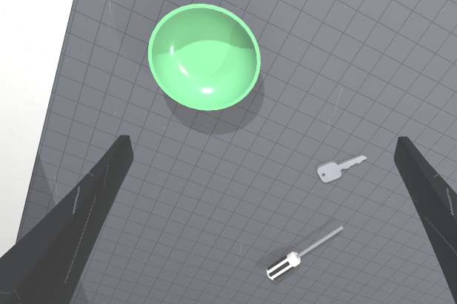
**Question:** Before approaching the screwdriver at (293, 259), how far must I move horizontally and vertically to be lined up?
**Answer:** 3.4 cm right, 29.5 cm down

**Question:** left or right of the jaws: the key at (335, 169)
**Answer:** right

**Question:** How far are the tips of the gripper jaws from the bowl at (204, 57)?
**Answer:** 21.7 cm

**Question:** Lateral shift needed to align the end effector with the surface at (67, 95)?
**Answer:** 18.7 cm left

**Question:** Need to align with the surface at (390, 215): what's my horizontal and vertical correction?
**Answer:** 14.7 cm right, 24.1 cm down

